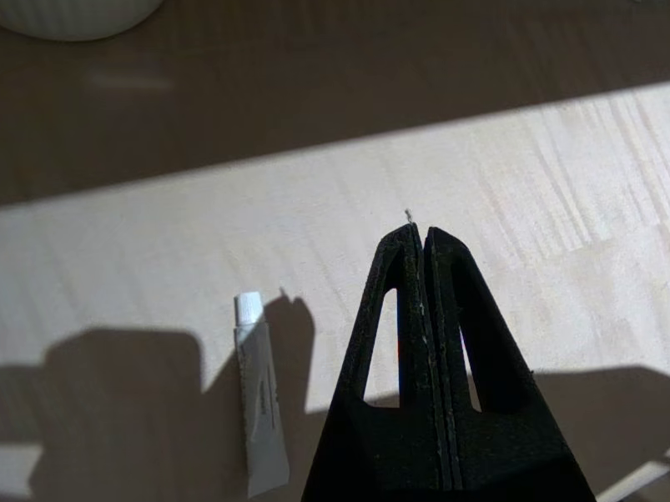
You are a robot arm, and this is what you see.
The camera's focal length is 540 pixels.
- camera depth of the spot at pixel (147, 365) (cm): 20.4
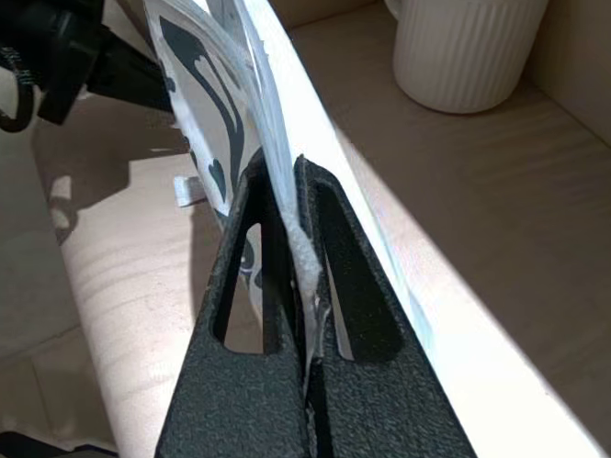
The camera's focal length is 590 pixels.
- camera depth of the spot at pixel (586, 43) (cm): 40.2
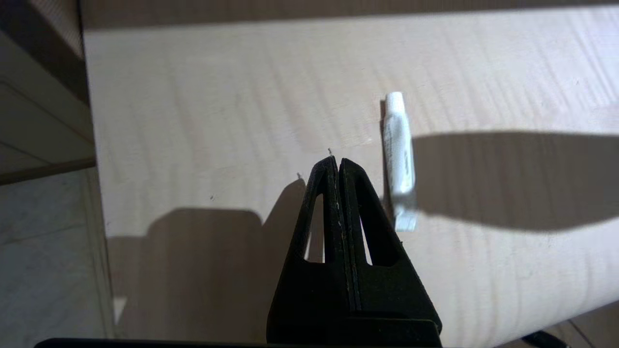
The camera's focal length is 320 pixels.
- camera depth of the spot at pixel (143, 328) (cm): 13.1
